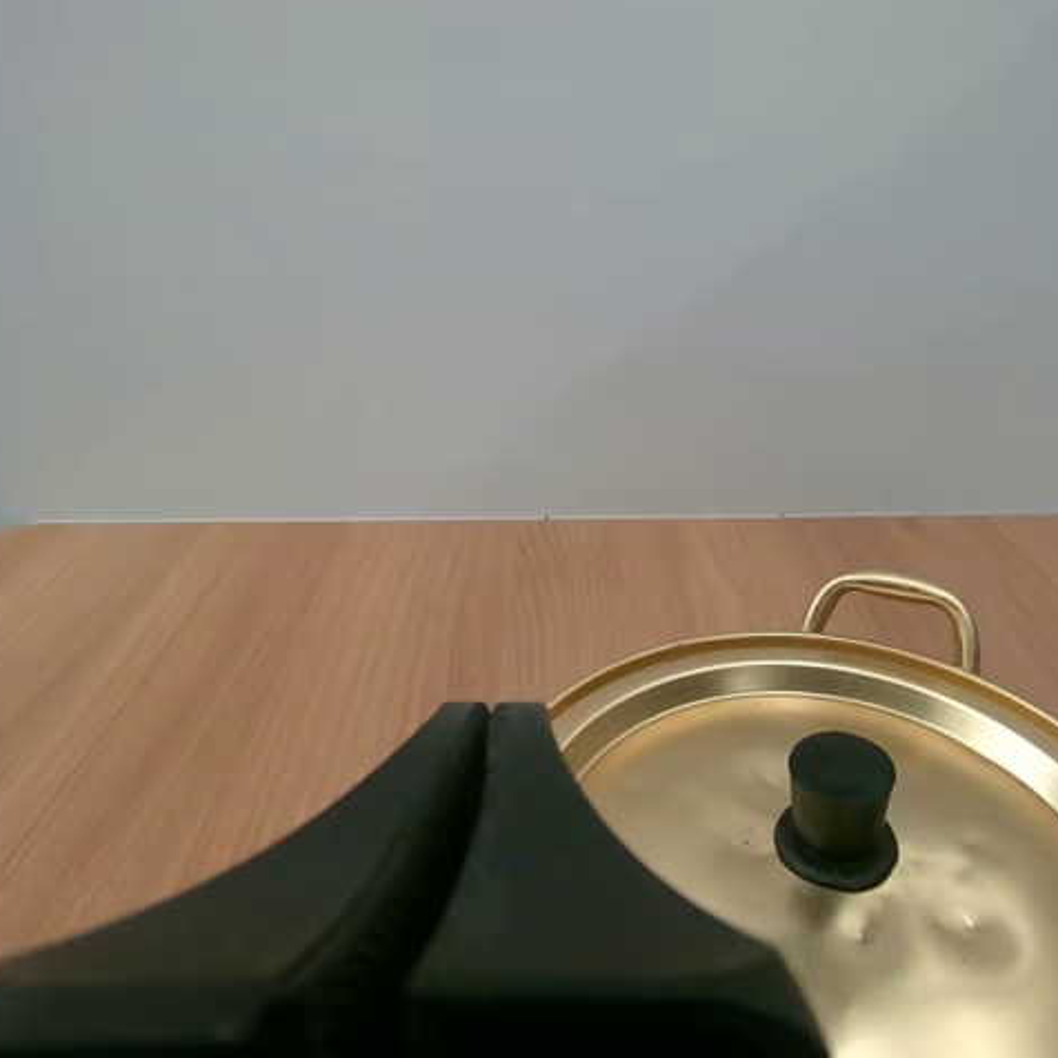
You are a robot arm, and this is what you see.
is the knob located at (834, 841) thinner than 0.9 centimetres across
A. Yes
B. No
B
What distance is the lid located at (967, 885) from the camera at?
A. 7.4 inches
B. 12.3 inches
A
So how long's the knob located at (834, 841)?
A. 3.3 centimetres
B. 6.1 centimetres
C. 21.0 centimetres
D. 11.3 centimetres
A
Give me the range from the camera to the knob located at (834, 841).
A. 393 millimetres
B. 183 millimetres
B
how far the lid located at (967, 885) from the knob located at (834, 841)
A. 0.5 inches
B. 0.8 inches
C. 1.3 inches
C
